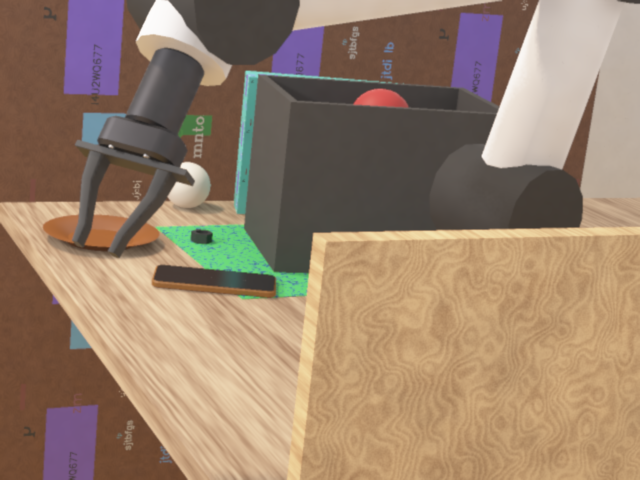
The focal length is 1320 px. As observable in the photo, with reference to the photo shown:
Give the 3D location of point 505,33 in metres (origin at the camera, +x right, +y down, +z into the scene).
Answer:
(0.341, -0.380, 2.431)

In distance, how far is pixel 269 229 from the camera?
1.712 m

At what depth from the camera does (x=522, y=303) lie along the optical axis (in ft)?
3.128

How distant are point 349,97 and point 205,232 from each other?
0.277 meters

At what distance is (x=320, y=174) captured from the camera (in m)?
1.659

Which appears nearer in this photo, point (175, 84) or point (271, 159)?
point (175, 84)

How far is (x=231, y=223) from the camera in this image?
1891 mm

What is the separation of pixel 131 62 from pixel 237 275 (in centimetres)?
65.8

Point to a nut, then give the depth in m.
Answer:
[201,236], 1.766 m

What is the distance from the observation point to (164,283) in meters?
1.570

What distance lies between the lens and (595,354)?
99.6cm

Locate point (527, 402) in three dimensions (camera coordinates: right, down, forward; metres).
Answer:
(0.154, 0.121, 0.982)

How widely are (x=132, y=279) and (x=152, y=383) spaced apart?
32.5cm

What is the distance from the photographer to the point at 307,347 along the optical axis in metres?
0.901

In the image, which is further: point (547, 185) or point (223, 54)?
point (547, 185)

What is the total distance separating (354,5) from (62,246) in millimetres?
649

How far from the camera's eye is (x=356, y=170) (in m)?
1.669

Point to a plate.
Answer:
(99,231)
